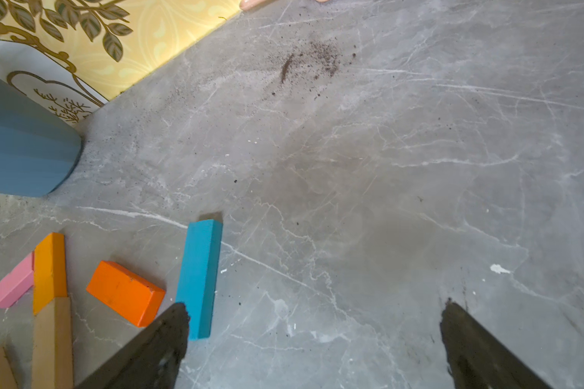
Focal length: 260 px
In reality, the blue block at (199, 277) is 33 millimetres wide.
